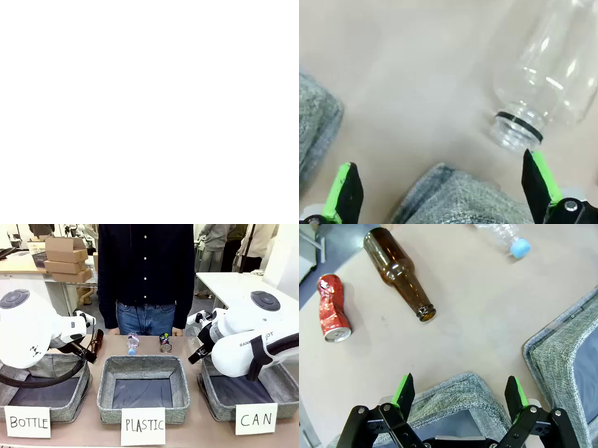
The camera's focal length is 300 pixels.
- Could you estimate how far the surface at column 571, row 77 is from the camera? (in cm) Leave out the unit.
= 24.3
- i need the depth for the surface at column 453, row 107
(in cm) Leave out the unit.
= 22.0
- What's the as-the-crow-flies distance from the surface at column 458, row 61 to the surface at column 571, row 77? (in cm) Leave out the unit.
= 10.2
- Which is at a greater distance from the camera, the surface at column 522, row 102 or the surface at column 339, row 215?
= surface at column 522, row 102
- What's the z-distance of the surface at column 458, row 61 from the camera? (in cm) Leave out the unit.
= 22.0
- Tell me the distance from the camera to the surface at column 544, row 66. (in cm) Leave out the unit.
= 23.8
